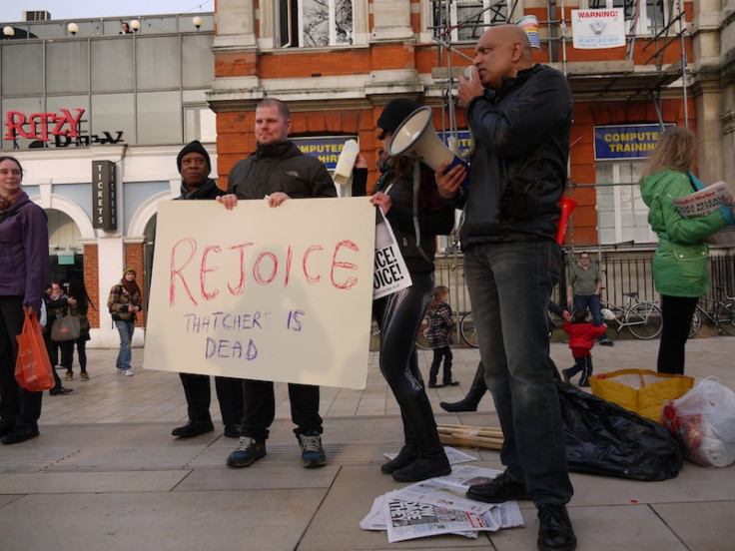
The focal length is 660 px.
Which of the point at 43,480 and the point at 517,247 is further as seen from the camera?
the point at 43,480

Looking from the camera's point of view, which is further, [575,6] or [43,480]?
[575,6]

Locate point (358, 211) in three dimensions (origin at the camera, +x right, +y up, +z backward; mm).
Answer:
(-51, 346, -3523)

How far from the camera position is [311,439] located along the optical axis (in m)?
3.87

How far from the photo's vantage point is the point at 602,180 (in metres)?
15.0

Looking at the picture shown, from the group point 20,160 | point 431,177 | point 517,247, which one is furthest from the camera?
point 20,160

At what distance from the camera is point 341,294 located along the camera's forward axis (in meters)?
3.49

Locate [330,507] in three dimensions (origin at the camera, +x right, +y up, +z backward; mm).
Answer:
(-175, -1087, -3072)

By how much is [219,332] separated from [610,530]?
2.23m

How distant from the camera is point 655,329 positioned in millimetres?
13156

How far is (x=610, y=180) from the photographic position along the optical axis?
15.0 m

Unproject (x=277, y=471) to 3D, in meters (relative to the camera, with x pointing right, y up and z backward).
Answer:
(-0.52, -1.12, -3.75)

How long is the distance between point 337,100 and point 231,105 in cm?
240

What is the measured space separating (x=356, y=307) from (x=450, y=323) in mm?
5088

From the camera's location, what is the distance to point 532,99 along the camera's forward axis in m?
2.58

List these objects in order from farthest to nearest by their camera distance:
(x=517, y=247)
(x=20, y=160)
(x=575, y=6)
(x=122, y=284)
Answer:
(x=20, y=160)
(x=575, y=6)
(x=122, y=284)
(x=517, y=247)

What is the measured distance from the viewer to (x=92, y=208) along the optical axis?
58.2 feet

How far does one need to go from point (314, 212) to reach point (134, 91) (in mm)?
17689

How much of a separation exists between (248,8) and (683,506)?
14287 mm

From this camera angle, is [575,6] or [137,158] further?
[137,158]

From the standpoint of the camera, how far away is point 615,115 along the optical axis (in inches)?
574

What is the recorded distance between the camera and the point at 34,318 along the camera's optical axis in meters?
4.77

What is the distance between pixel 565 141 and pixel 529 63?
379 millimetres
